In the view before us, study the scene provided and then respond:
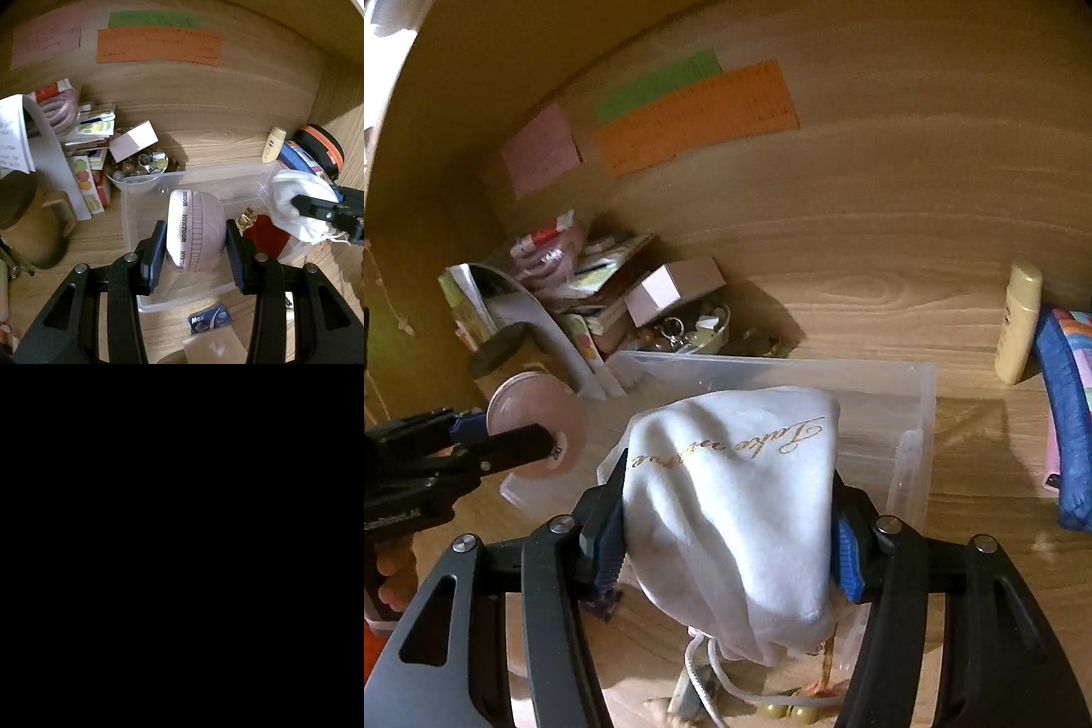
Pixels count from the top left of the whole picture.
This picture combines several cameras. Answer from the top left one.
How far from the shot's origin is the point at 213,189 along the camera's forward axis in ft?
0.91

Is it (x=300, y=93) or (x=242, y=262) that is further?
(x=300, y=93)

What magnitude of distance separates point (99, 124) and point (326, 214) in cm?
26.5

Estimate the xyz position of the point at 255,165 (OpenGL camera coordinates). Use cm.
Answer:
(12.1, 2.7, -26.4)

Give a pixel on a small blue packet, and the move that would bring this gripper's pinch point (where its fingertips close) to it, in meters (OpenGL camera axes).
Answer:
(209, 321), offset (0.017, -0.124, -0.017)

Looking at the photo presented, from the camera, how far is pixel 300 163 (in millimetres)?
321

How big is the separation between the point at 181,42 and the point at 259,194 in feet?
1.02

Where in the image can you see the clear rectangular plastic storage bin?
[197,179]

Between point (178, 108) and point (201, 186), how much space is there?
150 millimetres

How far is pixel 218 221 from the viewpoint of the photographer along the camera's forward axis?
9.8 cm

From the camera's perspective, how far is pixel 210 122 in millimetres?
332

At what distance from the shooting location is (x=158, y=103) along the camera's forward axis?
279 mm

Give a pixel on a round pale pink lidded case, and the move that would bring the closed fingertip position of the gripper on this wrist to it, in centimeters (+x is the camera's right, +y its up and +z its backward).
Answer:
(195, 232), offset (-0.3, 0.6, 3.8)

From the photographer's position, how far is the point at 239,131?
0.36 meters

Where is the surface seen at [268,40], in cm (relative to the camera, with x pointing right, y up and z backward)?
(16.6, 28.4, -22.3)

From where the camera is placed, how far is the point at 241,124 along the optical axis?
353 mm

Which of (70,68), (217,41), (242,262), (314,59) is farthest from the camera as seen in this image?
(314,59)

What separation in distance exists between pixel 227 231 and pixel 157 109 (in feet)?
0.84

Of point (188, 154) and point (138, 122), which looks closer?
point (138, 122)

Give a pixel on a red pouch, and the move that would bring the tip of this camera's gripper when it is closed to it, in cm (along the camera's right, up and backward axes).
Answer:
[267, 238], offset (11.0, -4.8, -8.6)

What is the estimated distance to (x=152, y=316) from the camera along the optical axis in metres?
0.15
